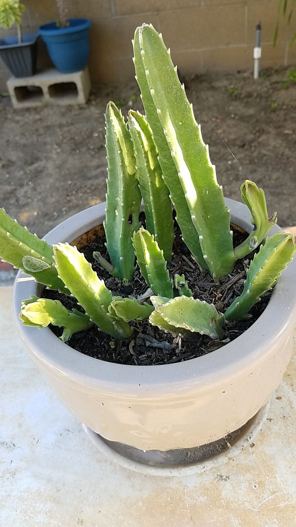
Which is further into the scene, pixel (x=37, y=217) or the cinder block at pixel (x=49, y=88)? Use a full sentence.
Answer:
Between the cinder block at pixel (x=49, y=88) and pixel (x=37, y=217), the one that lies farther from the camera is the cinder block at pixel (x=49, y=88).
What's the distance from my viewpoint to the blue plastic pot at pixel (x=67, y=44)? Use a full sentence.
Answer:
The camera sees the blue plastic pot at pixel (x=67, y=44) at a depth of 9 ft.
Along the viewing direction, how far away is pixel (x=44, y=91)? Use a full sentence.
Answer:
From where the picture was taken, pixel (x=44, y=91) is about 9 ft away.
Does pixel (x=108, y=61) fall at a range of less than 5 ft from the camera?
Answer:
No.
